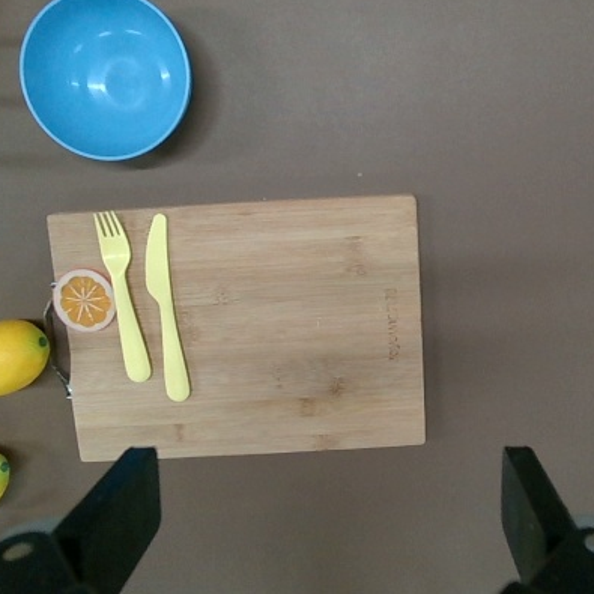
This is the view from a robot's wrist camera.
> If the orange at (84,307) rested centered on top of the cutting board at (298,292), would it hide the cutting board at (298,292) from a camera looking straight down?
Options: no | yes
no
> If the cutting board at (298,292) and the orange at (84,307) were each laid flat in a case, which would need the longer case, the orange at (84,307) or the cutting board at (298,292)?
Options: the orange | the cutting board
the cutting board
> If the orange at (84,307) were pushed sideways toward the image's nearest edge, would it go left or right?
Options: right | left
left
